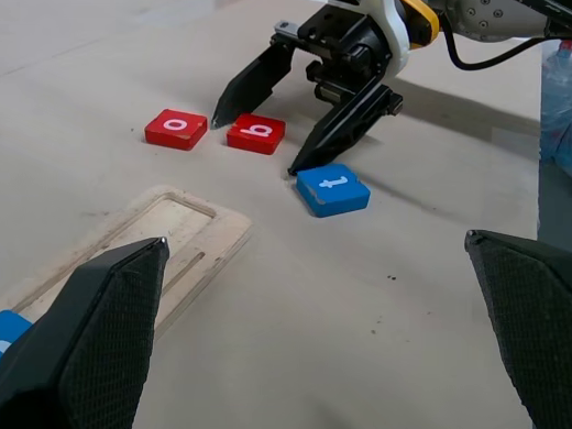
What depth would a depth sensor at the camera report for pixel (333, 407)? Relative to the camera, pixel (333, 407) sits at a depth of 0.14 metres.
What depth would a depth sensor at the camera report for pixel (365, 113)? Relative to the camera, pixel (365, 113) sits at a depth of 0.26 metres.
What depth would a depth sensor at the camera report for pixel (429, 200)? Relative to the camera, pixel (429, 200) sits at a depth of 0.24 metres.
What depth would a depth sensor at the camera report for pixel (285, 117)? Relative to the camera, pixel (285, 117) sits at a depth of 0.30 metres.
What depth would a depth sensor at the camera report for pixel (307, 201)? Relative to the camera, pixel (307, 201) sits at a depth of 0.23 metres.
What depth would a depth sensor at the camera report for pixel (541, 33)? Relative to the camera, pixel (541, 33) sits at a depth of 0.28 metres.
How far back from the lens is pixel (447, 363)? The depth of pixel (447, 363) is 0.16 metres.
